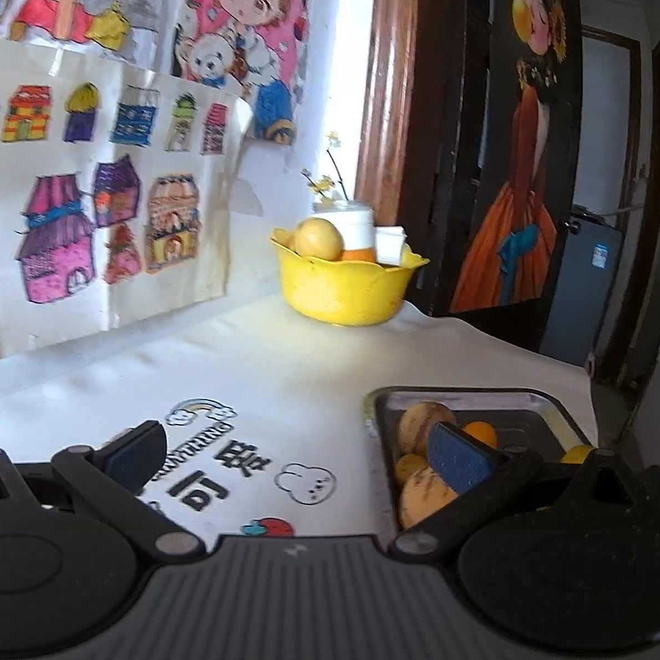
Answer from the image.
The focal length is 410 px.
1. Teleop here, how wide is the pale yellow fruit near column 315, row 237 so I can set the jaws?
A) 5.7 cm
B) 3.9 cm
A)
2. Of the pale yellow fruit near column 315, row 237 and the brown round fruit near column 413, row 429, which has the smaller depth?
A) the brown round fruit
B) the pale yellow fruit
A)
3. Along the viewing direction, how far away is the yellow bowl?
A) 97.6 cm
B) 49.1 cm
B)
